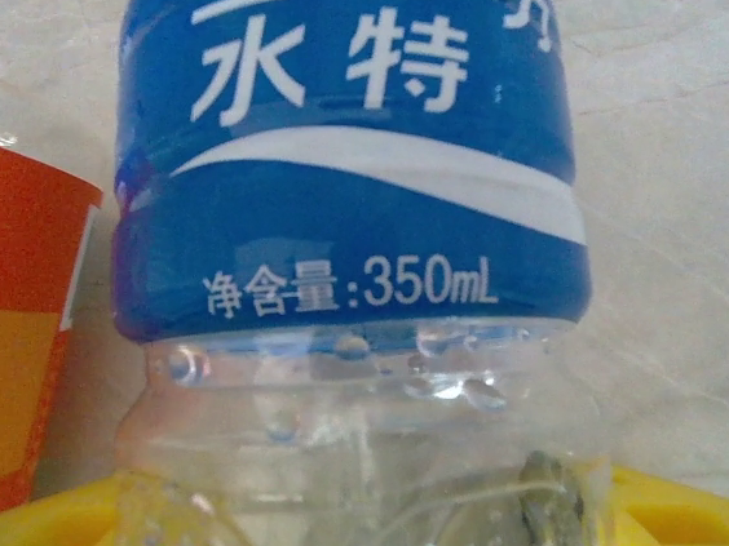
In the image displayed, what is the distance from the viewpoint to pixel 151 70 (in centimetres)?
7.4

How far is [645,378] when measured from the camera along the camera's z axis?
97 mm

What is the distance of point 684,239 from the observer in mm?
101

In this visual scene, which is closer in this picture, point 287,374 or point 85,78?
point 287,374

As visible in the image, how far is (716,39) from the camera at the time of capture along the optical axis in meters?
0.109

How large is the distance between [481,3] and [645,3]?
0.066m

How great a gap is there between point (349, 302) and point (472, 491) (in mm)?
28

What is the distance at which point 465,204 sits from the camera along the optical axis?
6.8cm

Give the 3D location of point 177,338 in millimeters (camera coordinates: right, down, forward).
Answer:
(-25, 9, 69)

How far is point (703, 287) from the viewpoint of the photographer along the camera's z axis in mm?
99

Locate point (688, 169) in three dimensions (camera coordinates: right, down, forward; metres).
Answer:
(0.067, -0.021, 0.104)

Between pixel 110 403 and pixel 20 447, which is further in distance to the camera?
pixel 110 403

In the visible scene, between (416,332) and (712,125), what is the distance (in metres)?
0.086

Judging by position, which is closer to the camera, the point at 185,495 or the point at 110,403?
the point at 185,495

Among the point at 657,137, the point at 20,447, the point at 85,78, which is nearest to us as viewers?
the point at 20,447

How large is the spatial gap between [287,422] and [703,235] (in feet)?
0.297

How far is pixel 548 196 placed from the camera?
0.078 meters

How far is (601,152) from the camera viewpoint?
107 millimetres

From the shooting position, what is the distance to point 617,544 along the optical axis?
0.196 ft

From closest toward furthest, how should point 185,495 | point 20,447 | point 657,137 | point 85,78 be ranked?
point 185,495 → point 20,447 → point 657,137 → point 85,78

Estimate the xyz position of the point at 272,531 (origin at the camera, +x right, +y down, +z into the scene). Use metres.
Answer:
(-0.011, 0.030, 0.057)

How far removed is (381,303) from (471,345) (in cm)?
1.5
